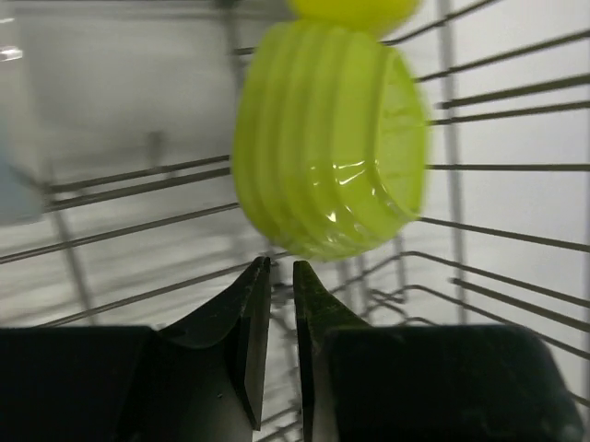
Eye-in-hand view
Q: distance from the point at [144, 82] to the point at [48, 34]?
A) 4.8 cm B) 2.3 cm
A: A)
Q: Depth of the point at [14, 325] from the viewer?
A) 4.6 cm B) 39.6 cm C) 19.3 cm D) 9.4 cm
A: C)
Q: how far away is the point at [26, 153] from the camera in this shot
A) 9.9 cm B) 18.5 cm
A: B)
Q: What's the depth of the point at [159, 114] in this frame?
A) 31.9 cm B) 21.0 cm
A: B)
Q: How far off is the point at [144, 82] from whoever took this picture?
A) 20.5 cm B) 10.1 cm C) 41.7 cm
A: A)
